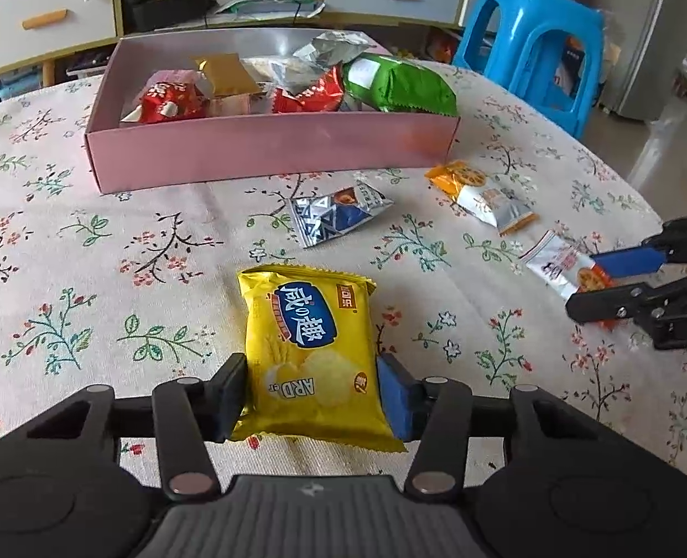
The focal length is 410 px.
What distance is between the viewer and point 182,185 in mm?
238

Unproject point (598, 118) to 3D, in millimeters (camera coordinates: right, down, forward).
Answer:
(1152, -694, 1475)

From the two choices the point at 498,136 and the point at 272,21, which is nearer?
the point at 498,136

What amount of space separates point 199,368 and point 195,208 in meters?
0.105

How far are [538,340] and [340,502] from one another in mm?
183

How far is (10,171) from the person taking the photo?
0.223 meters

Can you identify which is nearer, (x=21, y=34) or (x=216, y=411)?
(x=216, y=411)

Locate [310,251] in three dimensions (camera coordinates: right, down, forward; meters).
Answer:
(-0.018, -0.014, 0.220)

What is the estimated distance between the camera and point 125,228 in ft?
0.679

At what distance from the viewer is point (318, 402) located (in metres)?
0.137

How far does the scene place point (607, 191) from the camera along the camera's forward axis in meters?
0.332

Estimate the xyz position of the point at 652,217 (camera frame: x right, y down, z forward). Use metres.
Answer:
(0.304, -0.057, 0.315)

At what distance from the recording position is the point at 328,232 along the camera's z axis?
225 millimetres

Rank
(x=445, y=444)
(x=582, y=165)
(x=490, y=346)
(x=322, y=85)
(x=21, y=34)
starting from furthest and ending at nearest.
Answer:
(x=21, y=34) > (x=582, y=165) > (x=322, y=85) > (x=490, y=346) > (x=445, y=444)

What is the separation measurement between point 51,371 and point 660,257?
0.337 meters

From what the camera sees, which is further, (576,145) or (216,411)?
(576,145)

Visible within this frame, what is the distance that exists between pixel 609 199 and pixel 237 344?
1.140 feet

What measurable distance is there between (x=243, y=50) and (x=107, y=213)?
9.45 inches

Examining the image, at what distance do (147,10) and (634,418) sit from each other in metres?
1.101

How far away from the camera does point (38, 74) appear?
0.758 meters

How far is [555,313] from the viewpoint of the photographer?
220mm

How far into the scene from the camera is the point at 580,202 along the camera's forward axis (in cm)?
31.0

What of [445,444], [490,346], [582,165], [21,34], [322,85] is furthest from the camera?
[21,34]
